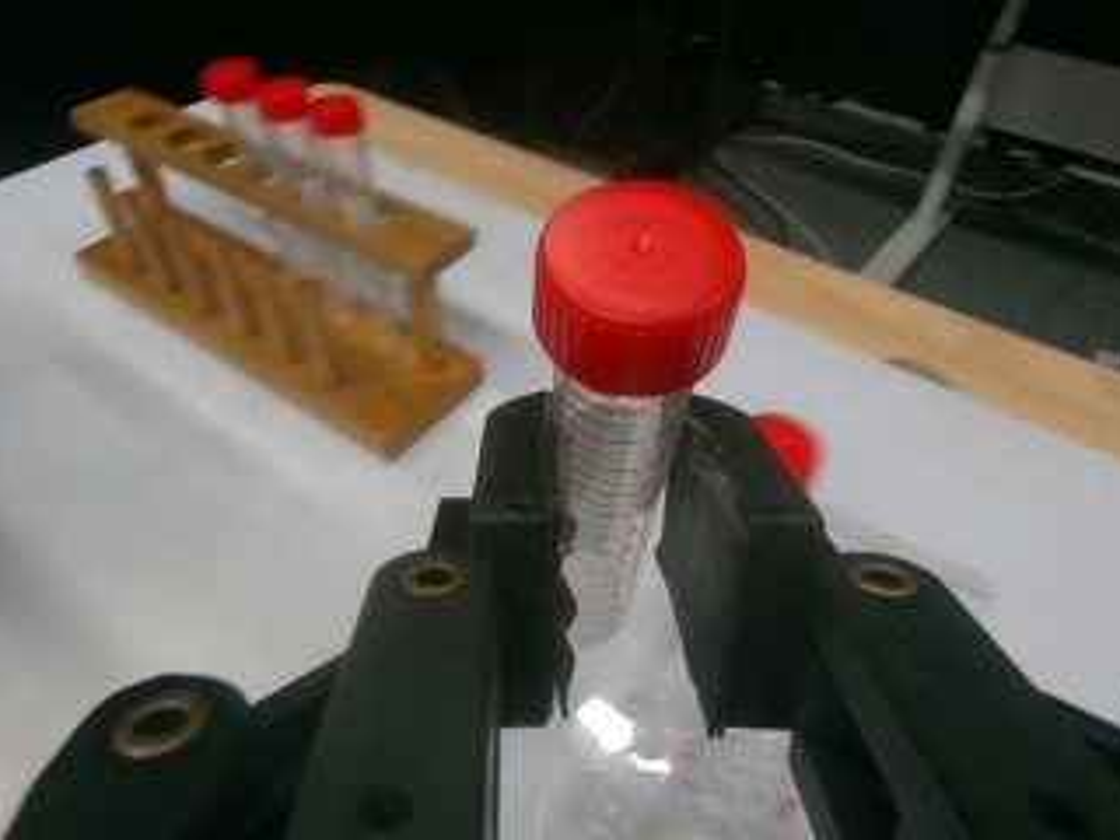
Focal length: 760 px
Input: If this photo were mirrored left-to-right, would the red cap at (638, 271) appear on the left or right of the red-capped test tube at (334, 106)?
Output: left
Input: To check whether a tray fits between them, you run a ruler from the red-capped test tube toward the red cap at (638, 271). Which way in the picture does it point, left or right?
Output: right
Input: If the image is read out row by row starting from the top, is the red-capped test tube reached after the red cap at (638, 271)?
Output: no
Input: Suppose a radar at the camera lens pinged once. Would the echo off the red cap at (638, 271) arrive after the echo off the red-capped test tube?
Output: no
